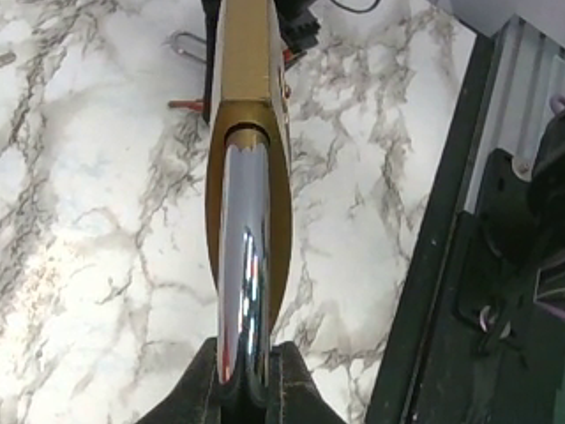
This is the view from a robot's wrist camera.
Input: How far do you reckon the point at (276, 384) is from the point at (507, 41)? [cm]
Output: 73.8 centimetres
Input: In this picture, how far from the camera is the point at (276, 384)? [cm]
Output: 11.3 centimetres
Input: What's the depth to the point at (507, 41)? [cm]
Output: 77.5 centimetres
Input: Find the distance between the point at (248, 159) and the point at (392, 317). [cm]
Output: 42.9 centimetres
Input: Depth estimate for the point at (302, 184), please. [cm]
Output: 55.6 centimetres
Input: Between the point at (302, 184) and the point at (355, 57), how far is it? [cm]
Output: 16.6 centimetres
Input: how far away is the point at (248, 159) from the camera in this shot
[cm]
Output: 12.0 centimetres
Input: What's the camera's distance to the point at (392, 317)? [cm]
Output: 52.9 centimetres
